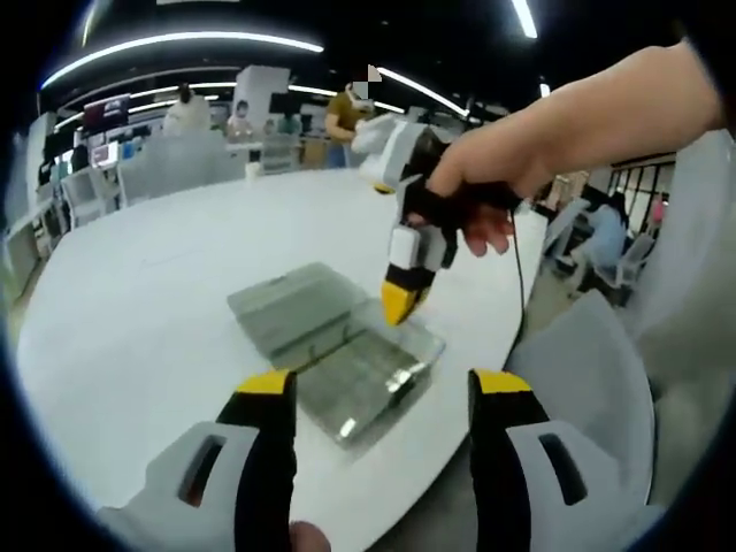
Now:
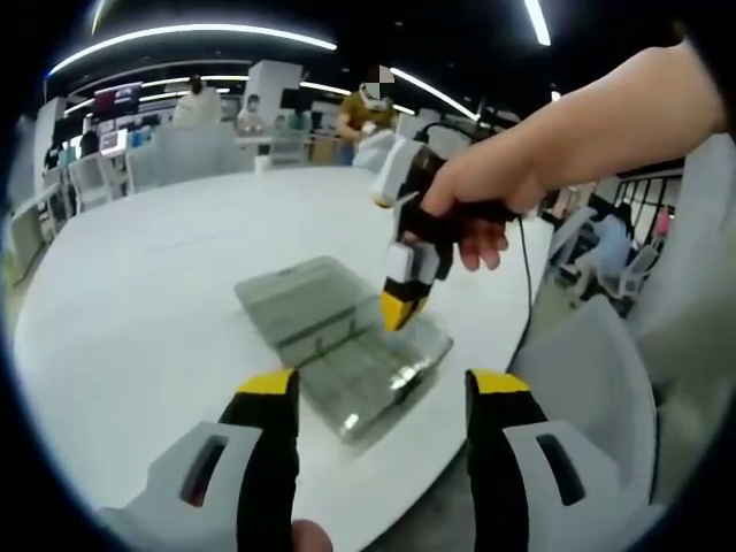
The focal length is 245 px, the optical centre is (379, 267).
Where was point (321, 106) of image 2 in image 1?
[310, 109]
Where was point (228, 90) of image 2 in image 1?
[216, 97]
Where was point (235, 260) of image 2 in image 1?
[228, 270]
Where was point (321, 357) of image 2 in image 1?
[315, 363]
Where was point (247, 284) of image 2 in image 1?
[240, 294]
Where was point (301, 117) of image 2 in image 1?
[291, 121]
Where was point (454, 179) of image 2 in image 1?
moved
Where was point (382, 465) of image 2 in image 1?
[379, 468]
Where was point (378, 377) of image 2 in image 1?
[373, 382]
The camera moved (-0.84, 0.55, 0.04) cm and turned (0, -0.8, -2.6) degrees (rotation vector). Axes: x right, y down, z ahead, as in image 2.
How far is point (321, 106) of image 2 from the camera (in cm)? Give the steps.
Same point in image 1: (310, 109)
Lens distortion: too large to triangulate
Estimated depth ≈ 391.0 cm
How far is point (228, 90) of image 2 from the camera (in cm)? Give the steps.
Same point in image 1: (216, 97)
Lens distortion: too large to triangulate
Estimated depth ≈ 314.2 cm
